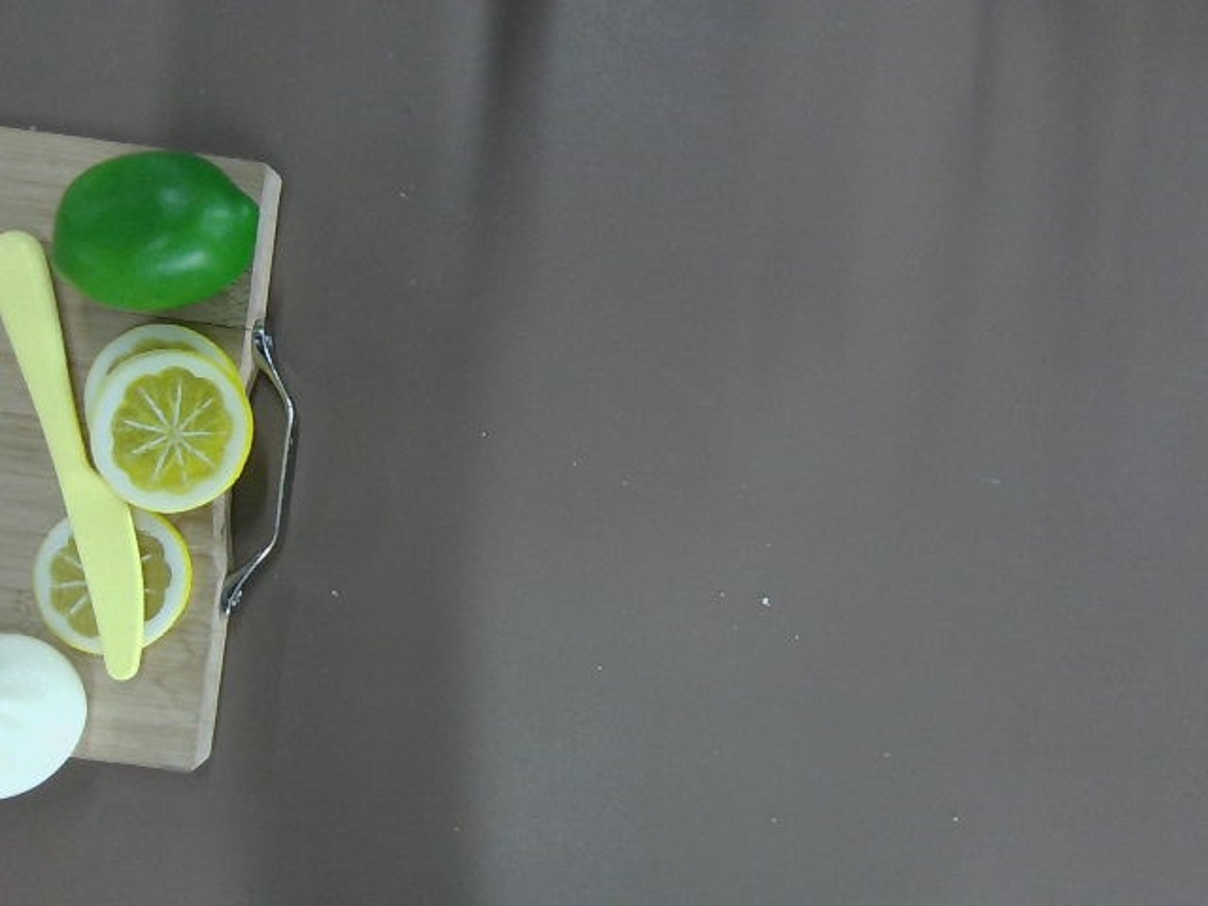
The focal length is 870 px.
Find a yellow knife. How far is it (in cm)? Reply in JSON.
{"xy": [102, 527], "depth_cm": 32.6}
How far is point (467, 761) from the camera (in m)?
0.36
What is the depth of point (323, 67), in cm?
35.2
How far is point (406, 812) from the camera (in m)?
0.36
